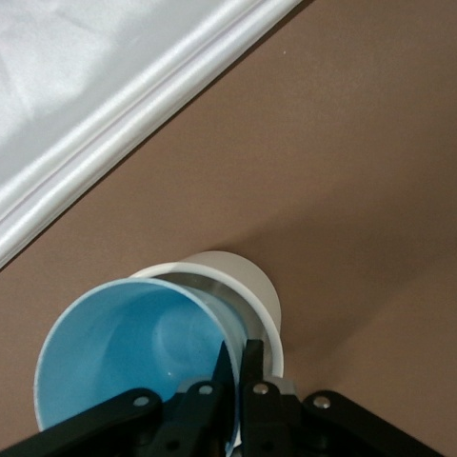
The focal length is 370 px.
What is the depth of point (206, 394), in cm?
11.5
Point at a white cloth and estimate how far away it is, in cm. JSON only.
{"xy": [67, 81], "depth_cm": 24.8}
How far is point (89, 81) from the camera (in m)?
0.246
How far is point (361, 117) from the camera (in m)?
0.239
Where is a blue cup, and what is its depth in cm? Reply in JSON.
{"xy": [136, 332], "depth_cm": 18.7}
